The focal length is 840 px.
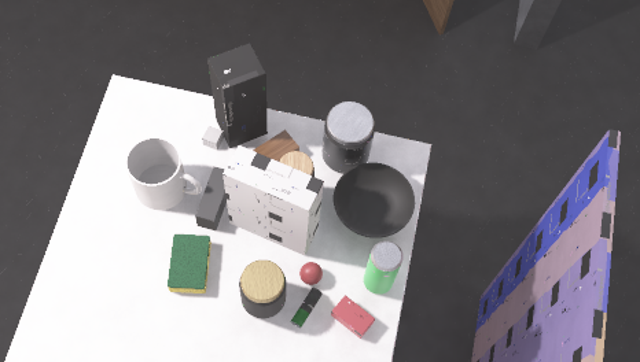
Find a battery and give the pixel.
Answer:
(306, 307)

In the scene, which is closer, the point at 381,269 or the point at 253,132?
the point at 381,269

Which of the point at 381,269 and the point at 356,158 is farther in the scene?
the point at 356,158

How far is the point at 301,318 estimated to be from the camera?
1413 millimetres

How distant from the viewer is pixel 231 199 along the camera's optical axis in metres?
1.390

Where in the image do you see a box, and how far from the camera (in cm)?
(239, 95), 140.5 cm

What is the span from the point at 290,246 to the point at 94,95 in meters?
1.286

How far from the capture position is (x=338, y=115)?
1.456m

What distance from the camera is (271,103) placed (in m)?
2.551

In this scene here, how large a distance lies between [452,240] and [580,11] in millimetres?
947

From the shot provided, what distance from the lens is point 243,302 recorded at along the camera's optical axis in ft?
4.568

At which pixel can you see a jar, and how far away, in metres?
(263, 288), 1.347 metres

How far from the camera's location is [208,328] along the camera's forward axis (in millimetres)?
1420

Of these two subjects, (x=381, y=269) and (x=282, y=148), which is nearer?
(x=381, y=269)

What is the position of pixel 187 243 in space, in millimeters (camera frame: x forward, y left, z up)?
(1447, 226, -107)

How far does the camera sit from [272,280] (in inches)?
53.30

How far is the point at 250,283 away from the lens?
1.350 m

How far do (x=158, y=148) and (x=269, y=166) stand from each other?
0.261 m

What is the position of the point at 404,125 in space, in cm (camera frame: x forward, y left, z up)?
(254.2, -25.6, 16.9)

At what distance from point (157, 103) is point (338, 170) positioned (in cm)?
36.5
